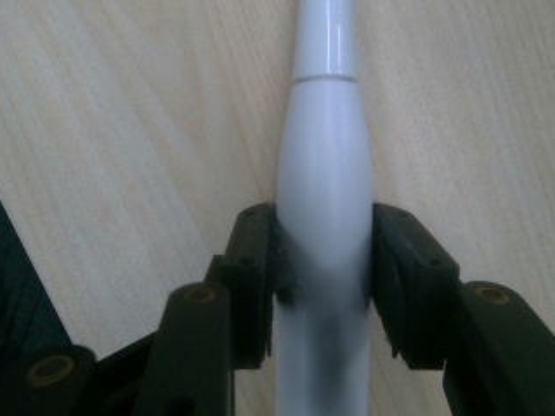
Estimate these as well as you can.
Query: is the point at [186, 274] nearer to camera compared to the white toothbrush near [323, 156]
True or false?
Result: False.
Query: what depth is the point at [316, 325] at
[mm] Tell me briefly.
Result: Somewhere near 87 mm.
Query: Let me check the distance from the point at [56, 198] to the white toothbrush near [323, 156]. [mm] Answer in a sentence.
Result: I get 83 mm.
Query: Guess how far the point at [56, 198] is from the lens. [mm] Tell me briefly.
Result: Maybe 114 mm.
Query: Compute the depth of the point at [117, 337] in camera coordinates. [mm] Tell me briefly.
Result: Depth: 122 mm.
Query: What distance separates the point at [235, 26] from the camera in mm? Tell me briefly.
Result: Maybe 103 mm.
